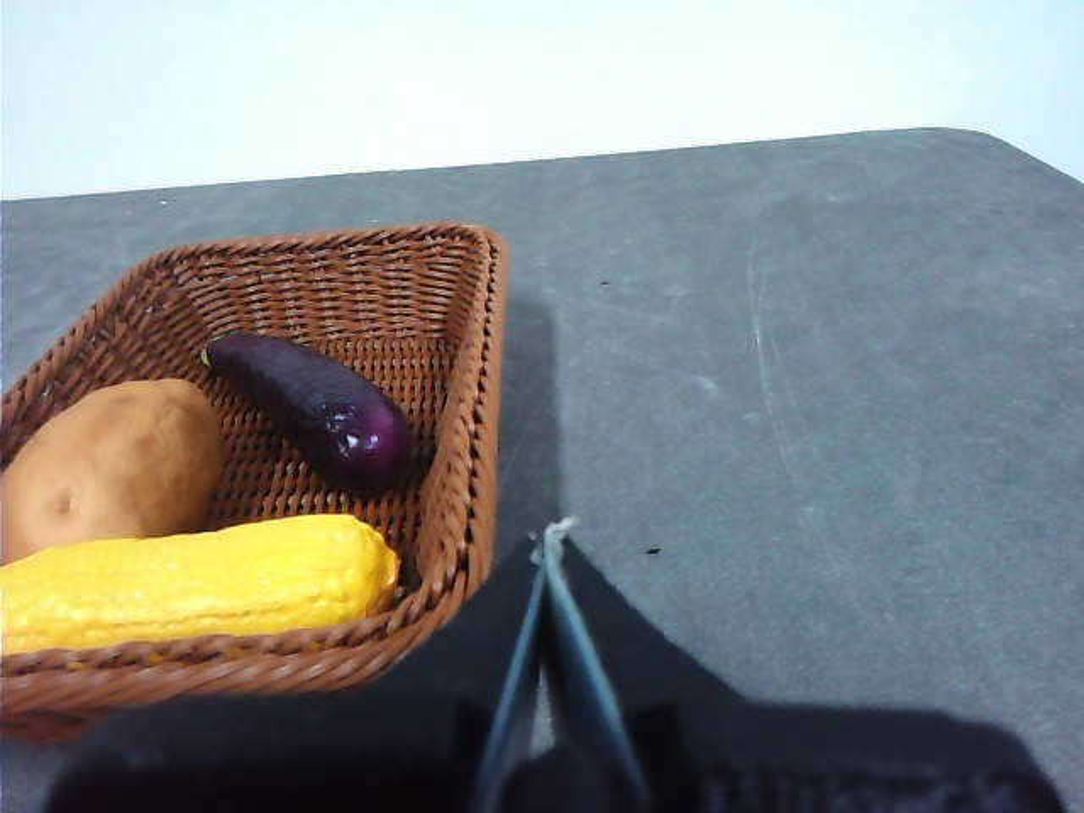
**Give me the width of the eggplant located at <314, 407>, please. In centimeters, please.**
Roughly 3.8 cm.

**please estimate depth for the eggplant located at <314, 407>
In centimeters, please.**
Roughly 30.2 cm.

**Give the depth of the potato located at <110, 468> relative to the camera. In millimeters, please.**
Roughly 250 mm.

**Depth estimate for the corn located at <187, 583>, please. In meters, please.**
Roughly 0.217 m.

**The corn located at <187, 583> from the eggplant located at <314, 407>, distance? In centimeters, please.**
Roughly 9.9 cm.

